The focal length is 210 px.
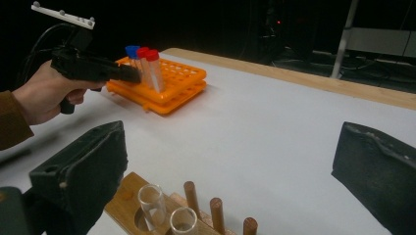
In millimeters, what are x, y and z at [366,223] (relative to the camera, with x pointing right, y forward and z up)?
(157, 210, -106)

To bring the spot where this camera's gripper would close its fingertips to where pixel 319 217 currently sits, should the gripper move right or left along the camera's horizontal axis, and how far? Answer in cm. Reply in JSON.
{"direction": "right", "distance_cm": 10.7}

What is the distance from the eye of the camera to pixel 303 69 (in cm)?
183.5

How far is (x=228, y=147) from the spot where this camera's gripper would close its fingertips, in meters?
0.207

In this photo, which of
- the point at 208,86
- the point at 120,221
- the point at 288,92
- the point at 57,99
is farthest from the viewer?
the point at 208,86

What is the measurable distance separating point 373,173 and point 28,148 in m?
0.462

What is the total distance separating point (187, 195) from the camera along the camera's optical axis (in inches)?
7.20

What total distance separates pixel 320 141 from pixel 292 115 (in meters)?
0.067

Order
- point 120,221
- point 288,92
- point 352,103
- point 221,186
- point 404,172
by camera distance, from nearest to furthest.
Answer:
point 404,172 < point 120,221 < point 221,186 < point 352,103 < point 288,92

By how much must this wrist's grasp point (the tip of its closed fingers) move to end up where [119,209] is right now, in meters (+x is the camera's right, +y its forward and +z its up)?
(-0.073, 0.042, -0.061)

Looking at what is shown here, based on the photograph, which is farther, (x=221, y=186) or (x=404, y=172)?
(x=221, y=186)

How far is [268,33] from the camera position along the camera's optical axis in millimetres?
1877

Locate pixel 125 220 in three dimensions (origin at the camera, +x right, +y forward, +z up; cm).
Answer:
(-5.7, 14.7, -7.2)

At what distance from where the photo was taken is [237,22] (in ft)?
5.105

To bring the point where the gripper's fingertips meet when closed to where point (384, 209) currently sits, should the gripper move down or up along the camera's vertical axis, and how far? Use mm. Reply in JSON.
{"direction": "down", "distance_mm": 23}

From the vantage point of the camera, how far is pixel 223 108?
0.397 meters

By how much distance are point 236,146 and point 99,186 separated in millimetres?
257

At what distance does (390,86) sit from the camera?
1480 millimetres

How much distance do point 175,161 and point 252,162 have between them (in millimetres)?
108

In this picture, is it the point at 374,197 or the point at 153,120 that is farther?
the point at 153,120

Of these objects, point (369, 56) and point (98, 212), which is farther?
point (369, 56)

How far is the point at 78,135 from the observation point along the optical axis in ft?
1.232

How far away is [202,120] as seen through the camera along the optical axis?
375mm

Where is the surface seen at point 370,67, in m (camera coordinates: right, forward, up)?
(1.320, 1.716, 0.407)

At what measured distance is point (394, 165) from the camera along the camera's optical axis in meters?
0.064

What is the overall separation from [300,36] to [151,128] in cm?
174.3

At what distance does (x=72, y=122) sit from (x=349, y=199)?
18.16 inches
